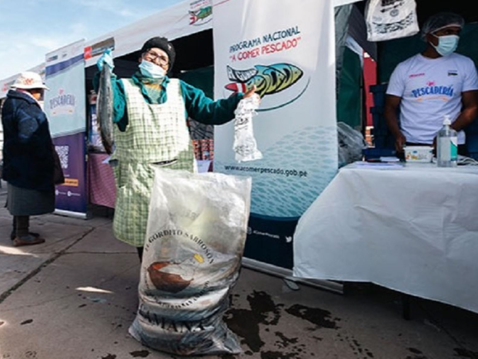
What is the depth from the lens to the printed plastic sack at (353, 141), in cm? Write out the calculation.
Edge pixels: (341, 121), (342, 166)
True size parallel to the image plane ≈ 32.7 cm
Size in pixels = √((342 - 341)² + (166 - 121)²) = 45 px
Focal length ≈ 370 px
Depth = focal length · true size / size in pixels = 370 · 32.7 / 45 = 268.9 cm
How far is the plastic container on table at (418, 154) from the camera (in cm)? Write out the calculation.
Edge pixels: (404, 154), (433, 154)
True size parallel to the image plane ≈ 17.3 cm
Size in pixels = 433 - 404 = 29 px
Depth = focal length · true size / size in pixels = 370 · 17.3 / 29 = 220.7 cm
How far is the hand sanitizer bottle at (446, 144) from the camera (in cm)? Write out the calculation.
Edge pixels: (446, 115), (446, 166)
True size parallel to the image plane ≈ 26.9 cm
Size in pixels = 166 - 115 = 51 px
Depth = focal length · true size / size in pixels = 370 · 26.9 / 51 = 195.2 cm
